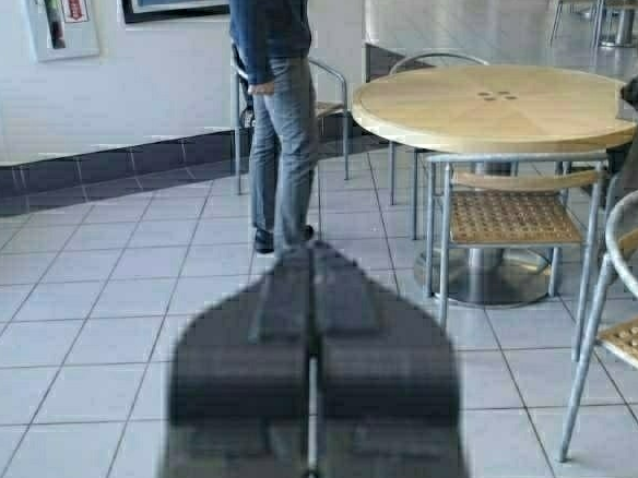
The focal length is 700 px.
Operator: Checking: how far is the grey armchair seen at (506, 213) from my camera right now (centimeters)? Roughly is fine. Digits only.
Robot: 192
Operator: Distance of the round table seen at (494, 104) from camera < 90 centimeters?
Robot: No.
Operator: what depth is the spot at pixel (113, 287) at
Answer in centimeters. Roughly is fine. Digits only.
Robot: 239
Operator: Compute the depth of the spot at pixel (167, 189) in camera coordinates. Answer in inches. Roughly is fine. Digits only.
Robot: 122
